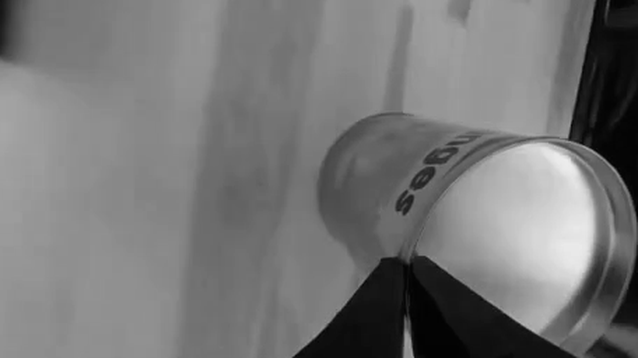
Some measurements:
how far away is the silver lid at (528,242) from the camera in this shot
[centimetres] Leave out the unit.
12.8
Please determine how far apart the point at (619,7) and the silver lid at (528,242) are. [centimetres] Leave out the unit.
24.0
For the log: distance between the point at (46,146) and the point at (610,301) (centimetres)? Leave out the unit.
23.1
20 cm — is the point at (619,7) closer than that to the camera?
No
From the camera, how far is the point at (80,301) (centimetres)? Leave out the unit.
21.6
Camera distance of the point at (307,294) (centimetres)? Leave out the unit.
25.5
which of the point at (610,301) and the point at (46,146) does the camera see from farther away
point at (46,146)
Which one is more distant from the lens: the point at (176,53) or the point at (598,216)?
point at (176,53)
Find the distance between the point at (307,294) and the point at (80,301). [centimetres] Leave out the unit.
11.0
